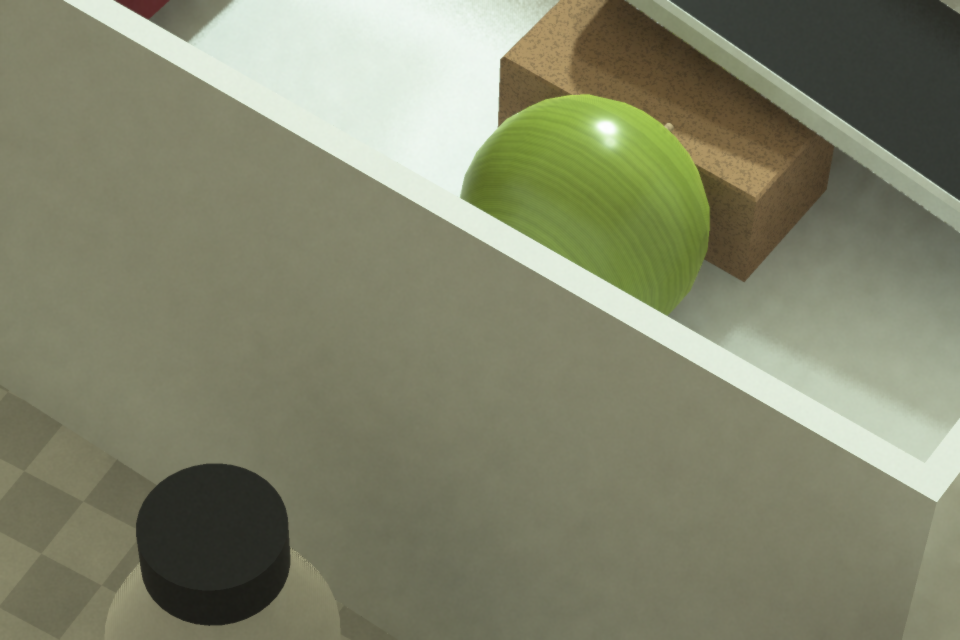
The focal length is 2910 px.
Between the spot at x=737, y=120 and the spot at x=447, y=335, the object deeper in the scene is the spot at x=737, y=120.
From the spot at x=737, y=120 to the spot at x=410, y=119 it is 10 cm.
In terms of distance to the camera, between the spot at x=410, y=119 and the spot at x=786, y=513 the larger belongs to the spot at x=410, y=119.
